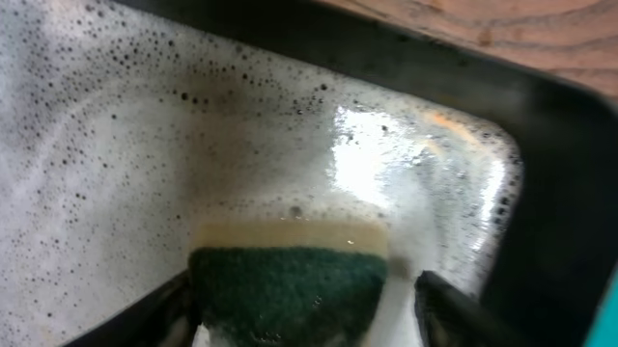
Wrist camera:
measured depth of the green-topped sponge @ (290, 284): 3.4 inches
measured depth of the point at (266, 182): 3.6 inches
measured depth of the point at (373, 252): 3.7 inches
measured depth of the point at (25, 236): 3.8 inches
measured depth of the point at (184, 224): 3.8 inches
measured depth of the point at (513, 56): 4.1 inches
